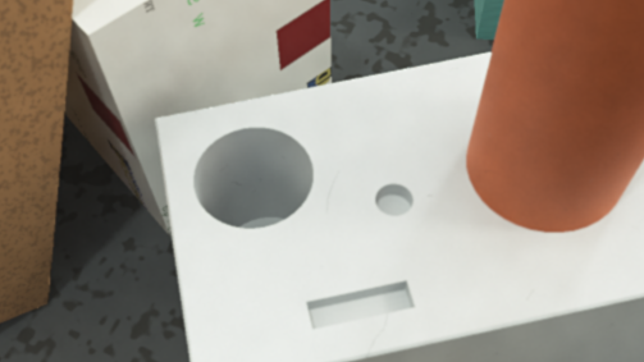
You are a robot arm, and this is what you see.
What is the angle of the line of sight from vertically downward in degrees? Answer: 33
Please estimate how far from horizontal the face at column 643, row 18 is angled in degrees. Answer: 90
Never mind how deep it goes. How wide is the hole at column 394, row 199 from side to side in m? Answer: 0.007
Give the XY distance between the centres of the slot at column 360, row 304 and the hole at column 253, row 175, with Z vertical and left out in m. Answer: 0.034
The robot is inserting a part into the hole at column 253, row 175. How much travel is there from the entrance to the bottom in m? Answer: 0.037
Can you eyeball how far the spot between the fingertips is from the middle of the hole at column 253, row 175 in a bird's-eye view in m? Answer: 0.063
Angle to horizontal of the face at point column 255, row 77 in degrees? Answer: 90
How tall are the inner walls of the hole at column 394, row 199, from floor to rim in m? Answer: 0.004
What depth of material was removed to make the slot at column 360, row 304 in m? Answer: 0.004
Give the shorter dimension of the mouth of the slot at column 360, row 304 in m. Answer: 0.005
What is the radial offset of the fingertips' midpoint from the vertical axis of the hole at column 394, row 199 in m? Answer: 0.057
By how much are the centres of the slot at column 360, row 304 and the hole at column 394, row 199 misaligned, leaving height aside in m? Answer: 0.023
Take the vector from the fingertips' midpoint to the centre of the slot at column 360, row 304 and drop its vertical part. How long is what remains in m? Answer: 0.035
